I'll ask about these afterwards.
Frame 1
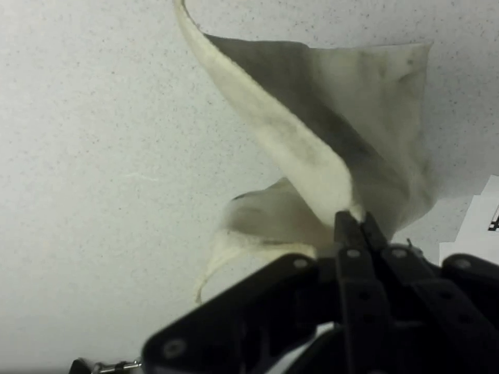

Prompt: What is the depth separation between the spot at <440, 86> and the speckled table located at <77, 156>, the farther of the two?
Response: Approx. 0.098 metres

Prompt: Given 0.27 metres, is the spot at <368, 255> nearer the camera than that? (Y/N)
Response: Y

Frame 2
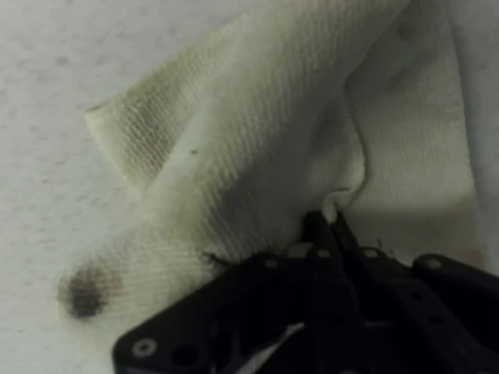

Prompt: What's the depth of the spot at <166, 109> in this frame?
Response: Approx. 0.146 metres

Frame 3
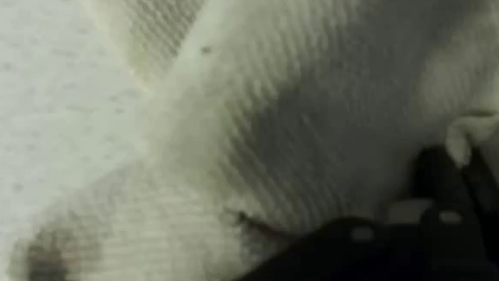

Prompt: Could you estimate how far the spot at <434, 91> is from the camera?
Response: Approx. 0.150 metres

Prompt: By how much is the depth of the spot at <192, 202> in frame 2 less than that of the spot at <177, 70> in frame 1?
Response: 0.255 metres

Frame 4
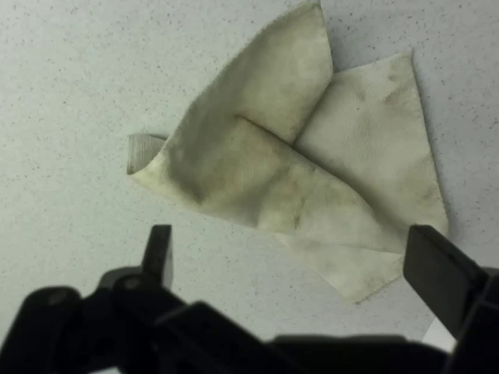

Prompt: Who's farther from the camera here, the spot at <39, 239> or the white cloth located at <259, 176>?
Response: The spot at <39, 239>

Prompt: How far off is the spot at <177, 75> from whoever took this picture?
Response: Approx. 0.376 metres

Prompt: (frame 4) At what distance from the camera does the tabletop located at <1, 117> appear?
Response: Approx. 0.417 metres

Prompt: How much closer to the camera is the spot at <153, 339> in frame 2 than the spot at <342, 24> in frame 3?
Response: 0.041 metres

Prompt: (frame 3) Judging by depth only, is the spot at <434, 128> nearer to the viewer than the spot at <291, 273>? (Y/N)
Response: N

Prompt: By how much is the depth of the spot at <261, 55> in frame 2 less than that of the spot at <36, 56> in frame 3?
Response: 0.056 metres

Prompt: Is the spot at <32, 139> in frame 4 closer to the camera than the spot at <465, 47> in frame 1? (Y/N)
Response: N

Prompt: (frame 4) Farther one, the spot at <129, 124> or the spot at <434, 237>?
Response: The spot at <129, 124>

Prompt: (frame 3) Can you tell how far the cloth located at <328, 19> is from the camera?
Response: Approx. 0.130 metres

